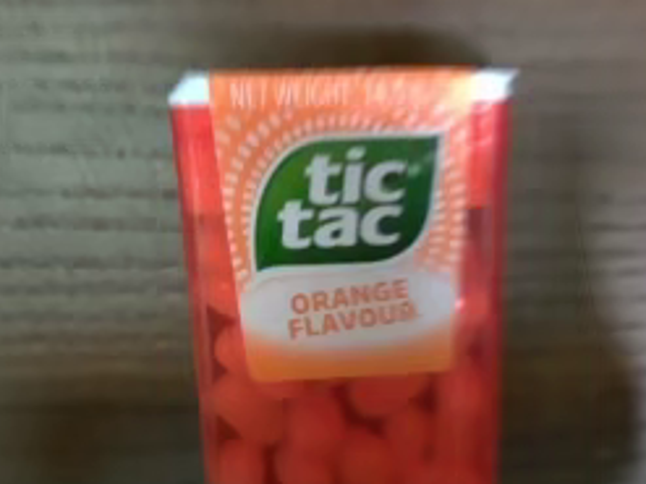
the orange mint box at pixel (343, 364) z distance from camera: 9.8 centimetres.
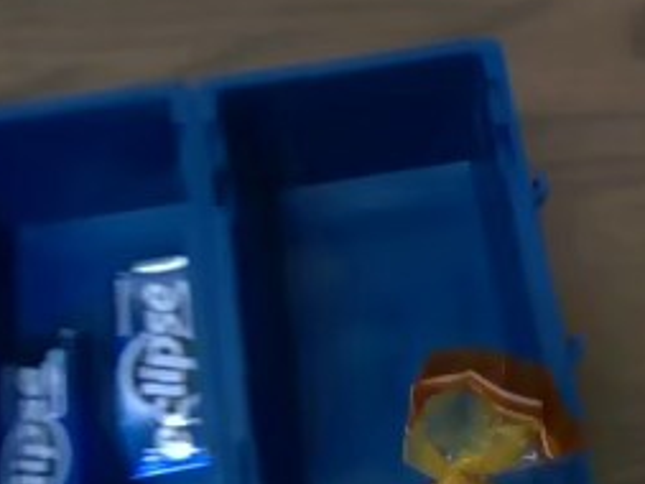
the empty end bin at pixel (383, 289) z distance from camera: 32.8 centimetres.
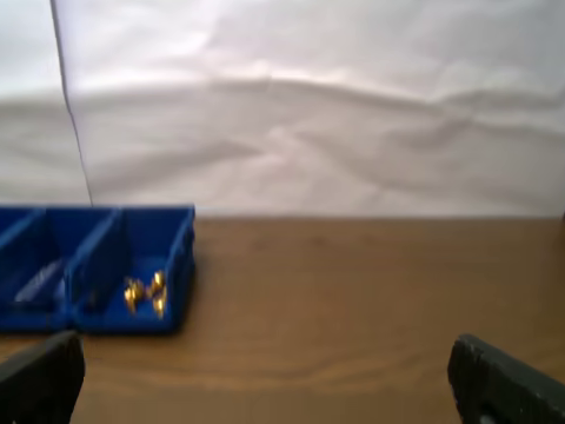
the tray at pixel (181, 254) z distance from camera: 41.8 centimetres.
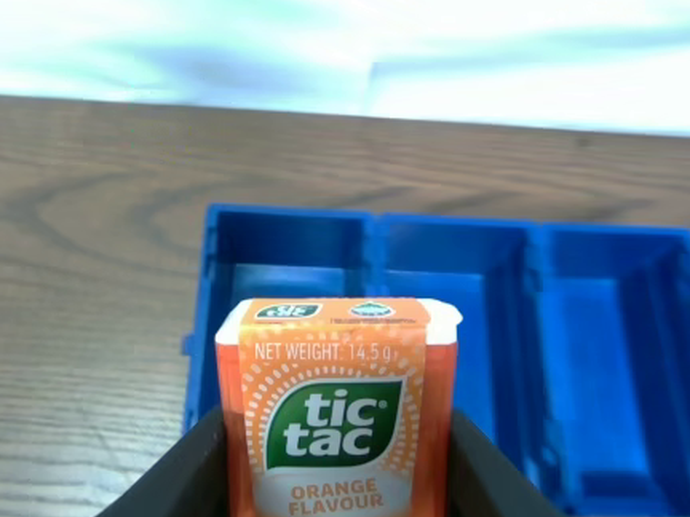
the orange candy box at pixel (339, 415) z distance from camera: 8.0 centimetres.
